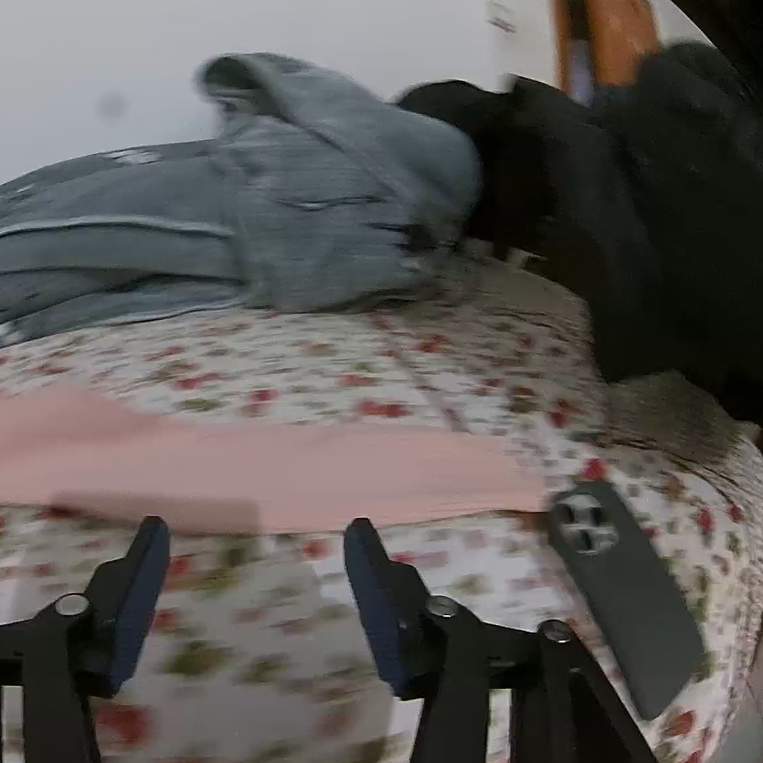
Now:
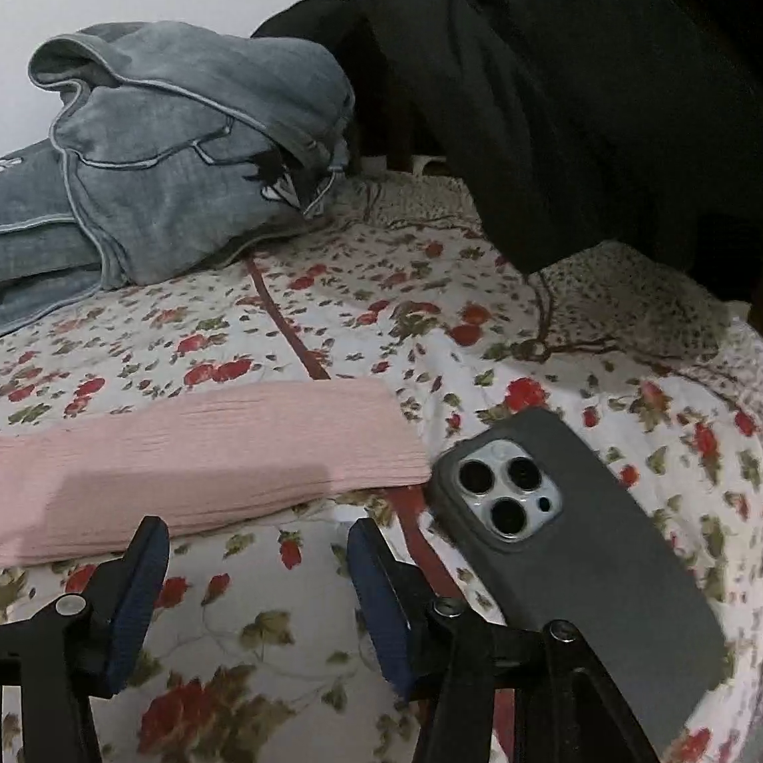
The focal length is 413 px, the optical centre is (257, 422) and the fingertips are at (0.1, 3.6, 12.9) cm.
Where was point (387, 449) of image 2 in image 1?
[518, 489]
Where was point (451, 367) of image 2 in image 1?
[551, 441]
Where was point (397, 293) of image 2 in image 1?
[505, 375]
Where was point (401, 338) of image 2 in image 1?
[515, 413]
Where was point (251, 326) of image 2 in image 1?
[397, 377]
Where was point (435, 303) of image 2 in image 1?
[536, 391]
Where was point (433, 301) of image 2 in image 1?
[534, 388]
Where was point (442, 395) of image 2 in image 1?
[547, 460]
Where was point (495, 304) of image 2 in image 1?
[577, 400]
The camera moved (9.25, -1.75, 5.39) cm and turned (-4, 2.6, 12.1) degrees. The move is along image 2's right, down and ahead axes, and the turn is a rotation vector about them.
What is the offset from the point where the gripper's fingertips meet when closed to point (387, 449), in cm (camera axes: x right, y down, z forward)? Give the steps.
Same point in image 1: (518, 489)
Lens distortion: too large to triangulate
Depth by eye ≈ 15.2 cm
Right of the camera = (x − centre x) × depth / focal length = (387 − 257) × 15.2 / 413 = 4.8 cm
Down from the camera = (y − centre y) × depth / focal length = (449 − 422) × 15.2 / 413 = 1.0 cm
From the fingertips = (right, down, depth) − fingertips = (4.8, 1.0, 15.2) − (0.1, 3.6, 12.9) = (4.7, -2.6, 2.3) cm
If I closed now, would that point be between the fingertips? no
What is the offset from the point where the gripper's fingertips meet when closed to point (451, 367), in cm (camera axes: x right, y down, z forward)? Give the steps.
Same point in image 1: (551, 441)
Lens distortion: too large to triangulate
Depth by eye ≈ 18.8 cm
Right of the camera ≈ 9.6 cm
Down from the camera ≈ -2.8 cm
From the fingertips = (right, down, depth) − fingertips = (9.6, -2.8, 18.8) − (0.1, 3.6, 12.9) = (9.5, -6.4, 5.9) cm
If I closed now, would that point be between the fingertips? no
